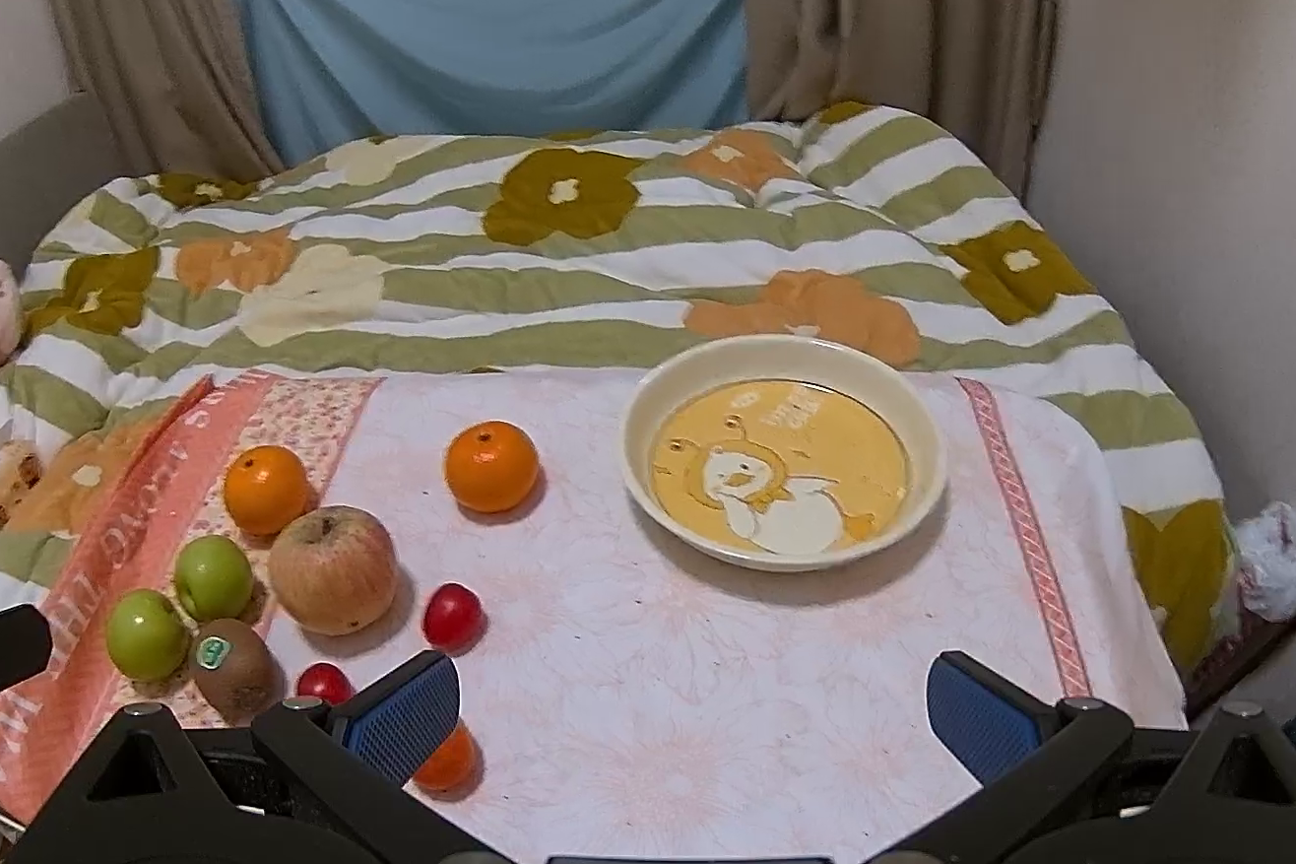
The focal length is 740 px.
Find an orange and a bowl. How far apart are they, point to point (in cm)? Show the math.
Orange: pixel (492, 462), depth ≈ 42.2 cm
Bowl: pixel (777, 453), depth ≈ 46.7 cm
Gap in the image plane ≈ 17.1 cm
Depth gap = 46.7 − 42.2 = 4.5 cm
Straight-line distance = √(gap in the image plane² + depth gap²) = √(17.1² + 4.5²) = 17.7 cm
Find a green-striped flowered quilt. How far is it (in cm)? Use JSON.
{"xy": [860, 227], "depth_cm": 96.6}
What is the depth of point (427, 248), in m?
1.02
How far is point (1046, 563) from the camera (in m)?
0.41
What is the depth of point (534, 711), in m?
0.35
